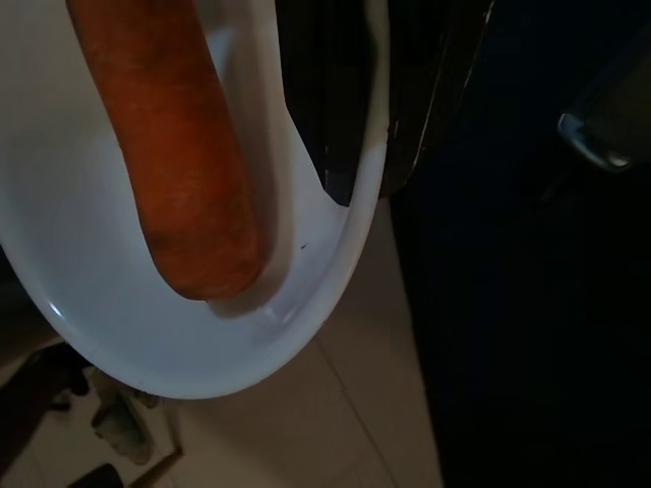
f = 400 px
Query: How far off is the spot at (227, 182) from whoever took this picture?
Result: 11.1 centimetres
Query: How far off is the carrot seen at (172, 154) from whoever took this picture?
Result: 10.5 centimetres
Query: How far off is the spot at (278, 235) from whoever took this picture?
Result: 12.9 centimetres
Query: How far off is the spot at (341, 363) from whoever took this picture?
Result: 87.0 centimetres
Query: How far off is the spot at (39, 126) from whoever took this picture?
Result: 13.5 centimetres
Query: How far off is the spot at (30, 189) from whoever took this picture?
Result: 13.3 centimetres
